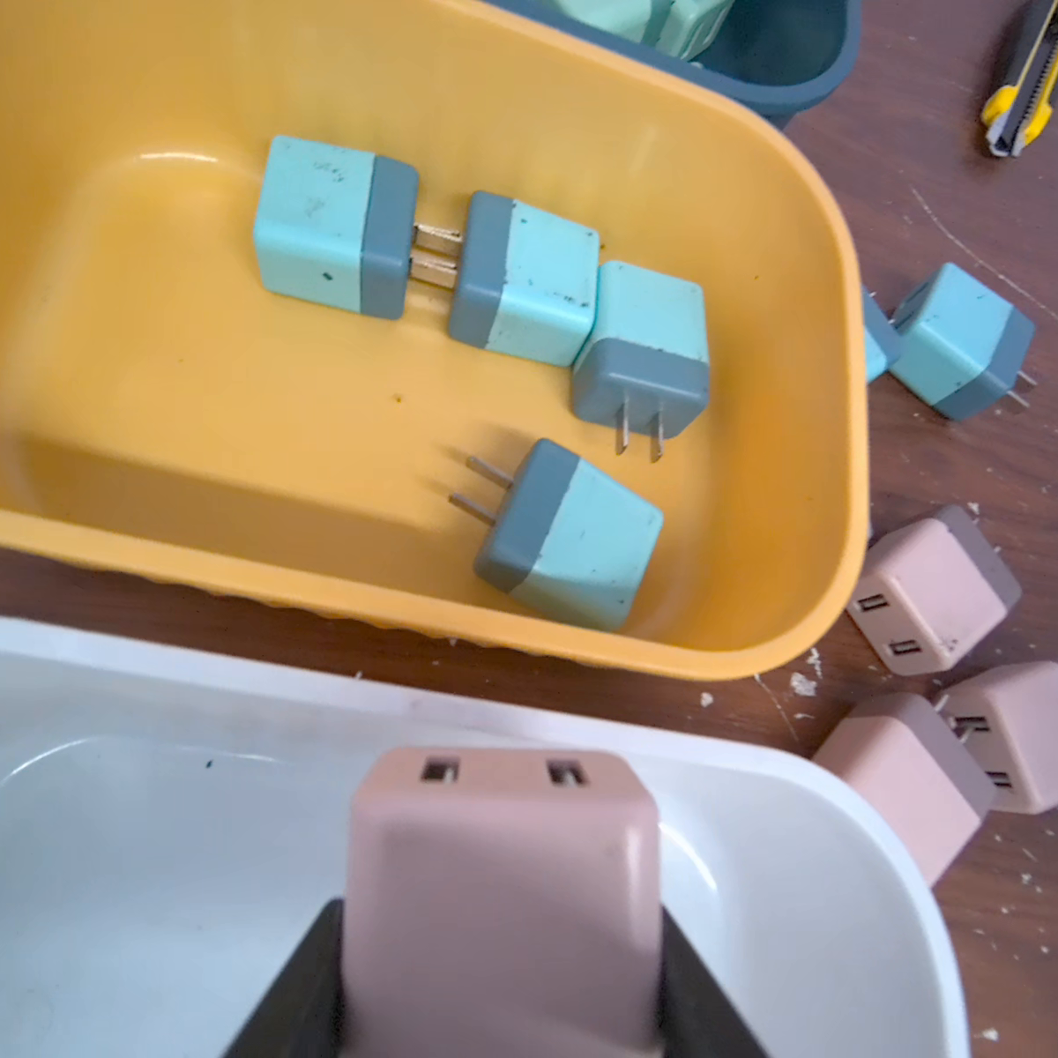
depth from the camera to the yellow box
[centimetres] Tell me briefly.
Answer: Close to 17.0 cm.
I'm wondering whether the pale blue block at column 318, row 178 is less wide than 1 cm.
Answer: no
